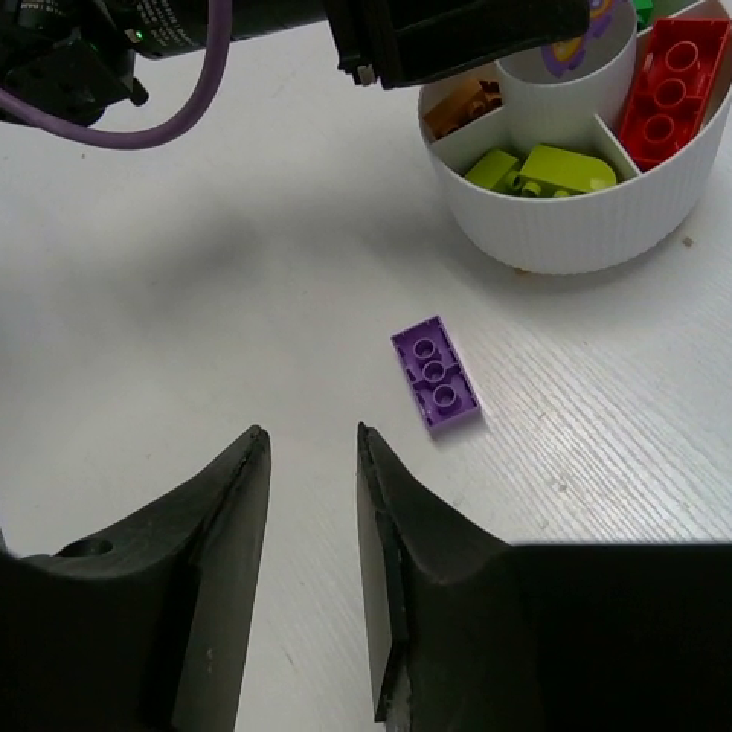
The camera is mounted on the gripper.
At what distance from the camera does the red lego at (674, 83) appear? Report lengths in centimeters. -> 28 cm
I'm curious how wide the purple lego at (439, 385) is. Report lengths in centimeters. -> 3 cm
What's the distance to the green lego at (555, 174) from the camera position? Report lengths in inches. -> 11 in
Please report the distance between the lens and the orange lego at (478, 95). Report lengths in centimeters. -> 32 cm
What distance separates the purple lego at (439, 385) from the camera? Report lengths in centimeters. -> 34 cm
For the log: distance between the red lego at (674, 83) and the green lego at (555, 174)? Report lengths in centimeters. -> 7 cm
